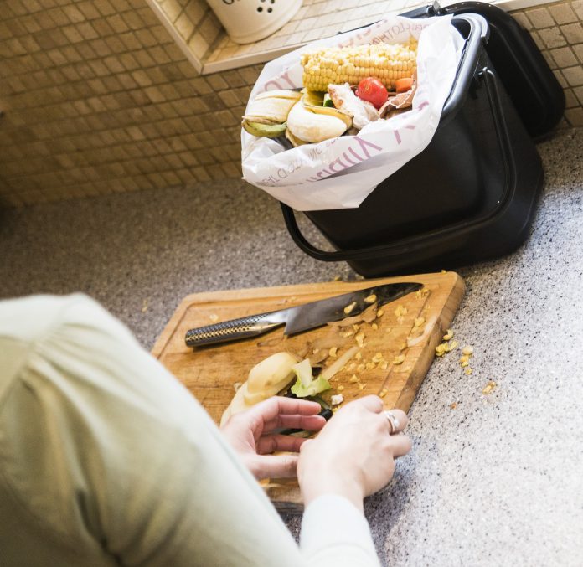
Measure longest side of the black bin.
It's 1.0ft long.
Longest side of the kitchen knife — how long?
Approximately 0.9ft.
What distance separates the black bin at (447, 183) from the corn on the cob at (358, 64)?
approx 0.6ft
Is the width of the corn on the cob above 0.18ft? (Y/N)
N
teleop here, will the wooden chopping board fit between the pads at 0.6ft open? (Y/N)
N
